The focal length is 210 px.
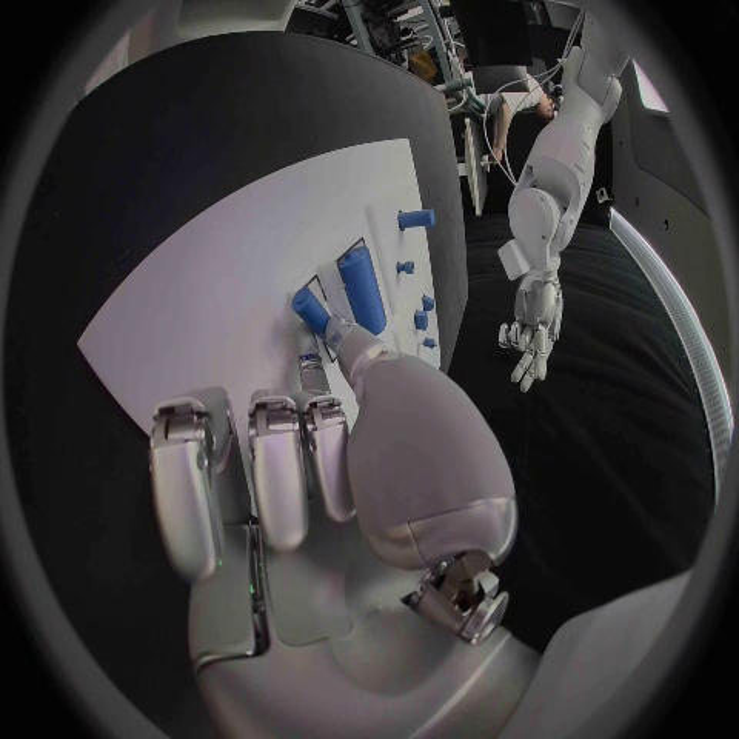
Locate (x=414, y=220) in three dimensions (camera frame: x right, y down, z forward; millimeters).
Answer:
(59, -140, 216)

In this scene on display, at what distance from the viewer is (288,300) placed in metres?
0.14

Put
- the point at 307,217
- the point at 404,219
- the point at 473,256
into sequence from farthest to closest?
the point at 473,256
the point at 404,219
the point at 307,217

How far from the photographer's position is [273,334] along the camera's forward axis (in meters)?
0.13

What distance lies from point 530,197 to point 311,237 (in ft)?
1.04

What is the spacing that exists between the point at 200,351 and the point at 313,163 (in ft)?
0.46

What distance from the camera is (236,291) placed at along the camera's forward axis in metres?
0.11

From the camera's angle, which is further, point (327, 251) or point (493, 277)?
point (493, 277)

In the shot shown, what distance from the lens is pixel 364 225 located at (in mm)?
188

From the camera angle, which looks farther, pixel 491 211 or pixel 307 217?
pixel 491 211

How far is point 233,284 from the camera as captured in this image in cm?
10.5

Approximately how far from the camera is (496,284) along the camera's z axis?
4.253ft

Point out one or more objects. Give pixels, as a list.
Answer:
- peg [314, 313]

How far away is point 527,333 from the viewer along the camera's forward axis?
307 mm

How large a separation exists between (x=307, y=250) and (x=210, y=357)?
9.2 cm

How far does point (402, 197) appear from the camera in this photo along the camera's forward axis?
23.9 centimetres

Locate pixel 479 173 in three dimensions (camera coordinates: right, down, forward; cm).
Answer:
(93.7, -128.3, 124.4)

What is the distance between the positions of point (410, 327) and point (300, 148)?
228 mm
